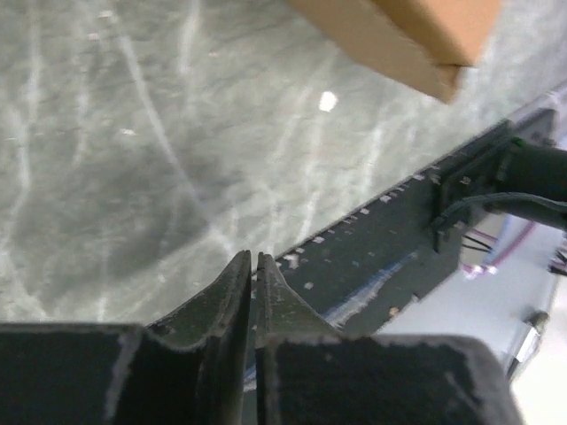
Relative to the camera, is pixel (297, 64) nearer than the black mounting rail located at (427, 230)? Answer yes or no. Yes
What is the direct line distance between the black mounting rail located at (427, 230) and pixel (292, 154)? 16.2cm
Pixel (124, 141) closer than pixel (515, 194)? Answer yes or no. Yes
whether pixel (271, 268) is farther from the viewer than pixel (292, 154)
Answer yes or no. No
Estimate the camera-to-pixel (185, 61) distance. 14.4cm
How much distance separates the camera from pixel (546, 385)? 92.9cm
